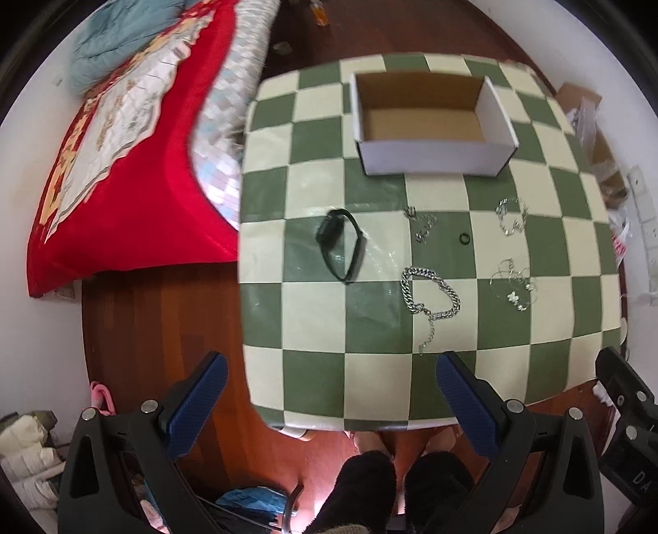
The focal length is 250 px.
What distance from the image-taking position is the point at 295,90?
33.5 centimetres

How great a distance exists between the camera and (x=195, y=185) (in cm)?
34.6

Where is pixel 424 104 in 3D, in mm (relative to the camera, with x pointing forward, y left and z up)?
(276, -132, 246)

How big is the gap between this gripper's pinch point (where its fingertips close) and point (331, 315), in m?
0.152

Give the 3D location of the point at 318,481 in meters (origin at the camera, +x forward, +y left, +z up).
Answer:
(0.677, 0.043, -0.715)

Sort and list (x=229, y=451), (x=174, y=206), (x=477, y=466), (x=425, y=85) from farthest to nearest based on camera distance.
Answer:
(x=229, y=451) → (x=477, y=466) → (x=174, y=206) → (x=425, y=85)

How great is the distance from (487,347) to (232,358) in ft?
2.596

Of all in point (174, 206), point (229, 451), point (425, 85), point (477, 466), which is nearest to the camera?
point (425, 85)

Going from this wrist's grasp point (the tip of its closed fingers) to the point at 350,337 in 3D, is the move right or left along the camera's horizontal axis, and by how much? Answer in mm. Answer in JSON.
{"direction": "right", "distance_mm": 22}

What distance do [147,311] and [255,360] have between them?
0.968 metres

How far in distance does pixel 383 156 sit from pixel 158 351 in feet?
3.698

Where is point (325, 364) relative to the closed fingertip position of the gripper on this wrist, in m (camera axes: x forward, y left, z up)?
(0.147, 0.006, -0.064)

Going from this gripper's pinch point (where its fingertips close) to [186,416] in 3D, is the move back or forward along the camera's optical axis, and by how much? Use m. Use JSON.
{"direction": "back", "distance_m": 0.063}

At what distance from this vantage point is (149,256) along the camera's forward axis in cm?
56.4

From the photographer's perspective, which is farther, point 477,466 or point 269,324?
point 477,466

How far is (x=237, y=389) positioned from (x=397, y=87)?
3.052 feet

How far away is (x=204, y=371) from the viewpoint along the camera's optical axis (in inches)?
3.44

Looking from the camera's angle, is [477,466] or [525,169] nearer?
[525,169]

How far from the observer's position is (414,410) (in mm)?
247

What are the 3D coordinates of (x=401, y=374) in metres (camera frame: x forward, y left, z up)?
(0.257, -0.078, -0.105)

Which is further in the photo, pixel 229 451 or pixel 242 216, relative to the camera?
pixel 229 451

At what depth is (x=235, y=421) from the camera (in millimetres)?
773

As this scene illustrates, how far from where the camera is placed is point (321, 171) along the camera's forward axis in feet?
1.001

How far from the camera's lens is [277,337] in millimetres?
294

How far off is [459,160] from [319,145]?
0.604ft

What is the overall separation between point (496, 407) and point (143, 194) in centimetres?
51.8

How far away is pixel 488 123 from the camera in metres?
0.234
